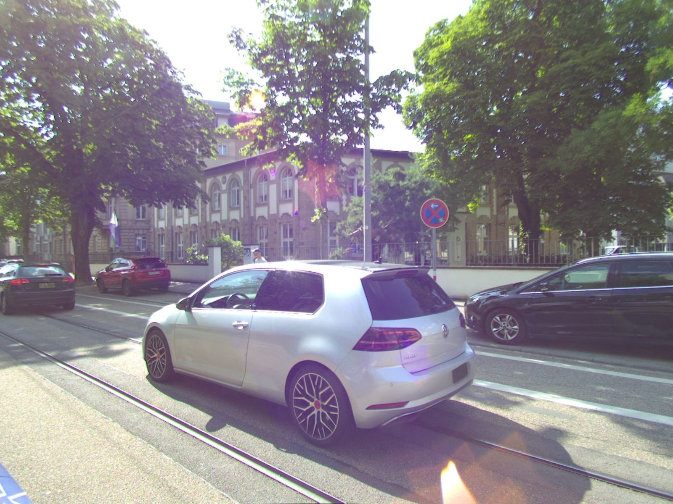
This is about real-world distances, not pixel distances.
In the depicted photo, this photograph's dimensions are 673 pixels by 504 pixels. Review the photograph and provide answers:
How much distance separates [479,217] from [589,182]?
12.8 meters

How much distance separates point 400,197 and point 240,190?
13.7 meters

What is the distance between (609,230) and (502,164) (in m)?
4.93

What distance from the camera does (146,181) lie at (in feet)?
69.4

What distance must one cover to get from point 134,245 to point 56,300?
38.2 m

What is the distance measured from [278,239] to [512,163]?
47.3 ft

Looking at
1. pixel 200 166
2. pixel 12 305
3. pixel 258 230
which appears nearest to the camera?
pixel 12 305

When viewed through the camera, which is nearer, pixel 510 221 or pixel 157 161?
pixel 157 161

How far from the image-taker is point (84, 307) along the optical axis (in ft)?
43.6

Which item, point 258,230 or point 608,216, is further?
point 258,230

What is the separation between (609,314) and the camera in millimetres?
6384

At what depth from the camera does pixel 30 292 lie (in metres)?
10.7

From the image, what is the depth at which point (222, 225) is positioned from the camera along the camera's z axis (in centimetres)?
3113

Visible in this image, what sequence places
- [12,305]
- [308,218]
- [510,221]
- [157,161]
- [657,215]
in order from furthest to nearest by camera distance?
[510,221], [308,218], [157,161], [657,215], [12,305]

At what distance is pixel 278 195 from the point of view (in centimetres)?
2714

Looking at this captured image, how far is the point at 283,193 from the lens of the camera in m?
27.5

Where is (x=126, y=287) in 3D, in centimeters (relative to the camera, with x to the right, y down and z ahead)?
(-883, 144, 1723)

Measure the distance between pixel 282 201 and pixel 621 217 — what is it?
58.7ft

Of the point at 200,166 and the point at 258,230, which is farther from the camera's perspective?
the point at 258,230

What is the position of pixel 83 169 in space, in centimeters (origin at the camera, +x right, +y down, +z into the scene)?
(-1332, -424, 2138)

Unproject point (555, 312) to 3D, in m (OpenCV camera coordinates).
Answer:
(3.47, 0.93, 6.84)

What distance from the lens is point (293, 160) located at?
1043 cm

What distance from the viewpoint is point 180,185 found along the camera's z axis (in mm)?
20334
